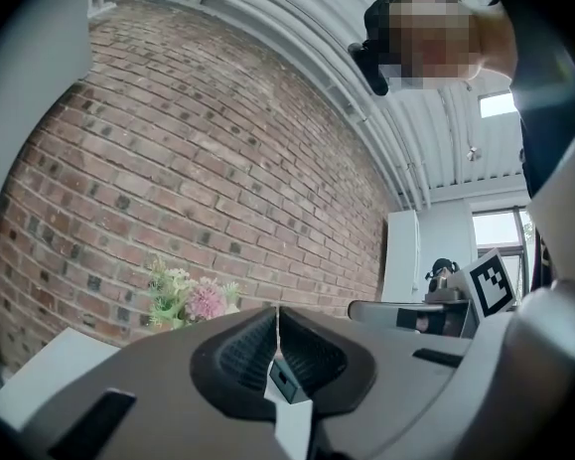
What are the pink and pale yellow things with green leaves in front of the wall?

A bunch of flowers

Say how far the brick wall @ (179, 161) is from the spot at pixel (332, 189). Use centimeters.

approx. 80.8 cm

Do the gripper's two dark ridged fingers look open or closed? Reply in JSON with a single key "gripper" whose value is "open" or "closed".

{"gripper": "closed"}

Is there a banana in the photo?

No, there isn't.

